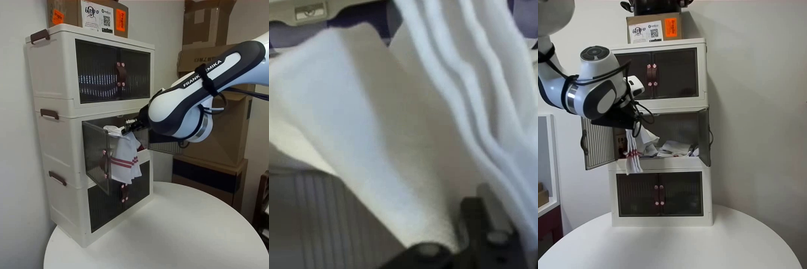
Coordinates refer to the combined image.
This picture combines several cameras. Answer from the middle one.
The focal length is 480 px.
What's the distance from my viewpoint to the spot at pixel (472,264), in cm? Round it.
12
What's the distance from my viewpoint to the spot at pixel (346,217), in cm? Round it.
57
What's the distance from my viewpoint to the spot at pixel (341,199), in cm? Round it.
57
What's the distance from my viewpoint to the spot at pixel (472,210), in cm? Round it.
15
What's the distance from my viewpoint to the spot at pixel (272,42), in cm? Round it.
37
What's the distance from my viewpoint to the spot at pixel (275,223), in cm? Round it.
56
